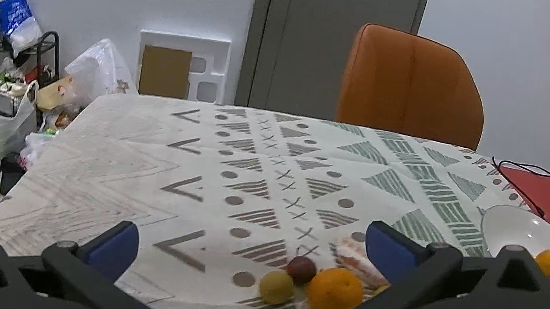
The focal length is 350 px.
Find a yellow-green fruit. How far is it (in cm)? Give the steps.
Location: (276, 285)
Endpoints: (258, 287), (293, 287)
Size in the image = 293 - 258 = 35 px
True size ≈ 2.5 cm
Distance = focal length · true size / size in the image = 350 · 2.5 / 35 = 25.0 cm
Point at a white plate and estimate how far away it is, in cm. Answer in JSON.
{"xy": [506, 225], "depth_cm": 34.0}
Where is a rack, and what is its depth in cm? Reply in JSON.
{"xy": [49, 42], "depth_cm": 146.4}
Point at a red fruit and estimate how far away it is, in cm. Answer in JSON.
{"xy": [299, 269], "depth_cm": 25.0}
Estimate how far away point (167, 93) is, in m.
1.635
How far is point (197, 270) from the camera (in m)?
0.248
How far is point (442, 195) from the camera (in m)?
0.410
